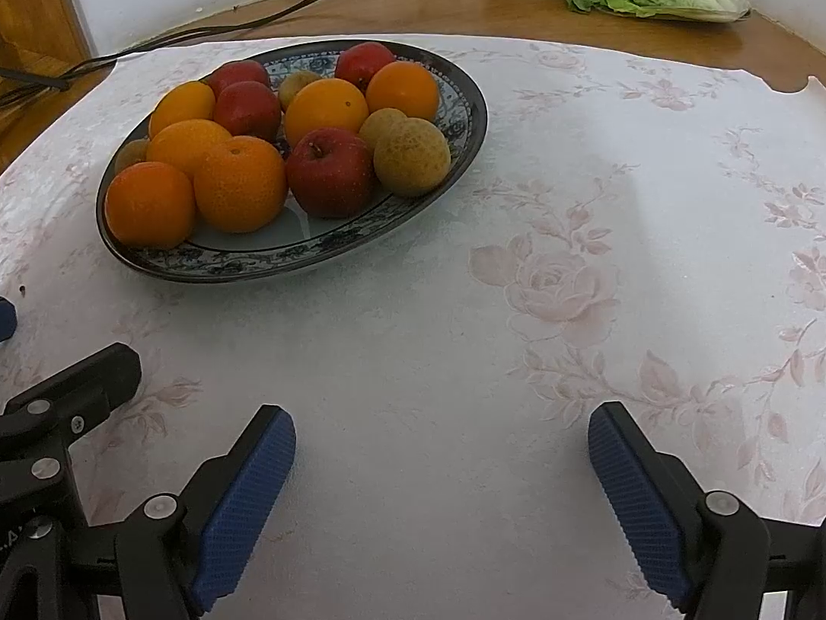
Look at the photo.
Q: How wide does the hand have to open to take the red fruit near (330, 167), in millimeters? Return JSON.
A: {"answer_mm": 29}
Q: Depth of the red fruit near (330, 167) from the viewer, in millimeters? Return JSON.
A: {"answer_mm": 143}
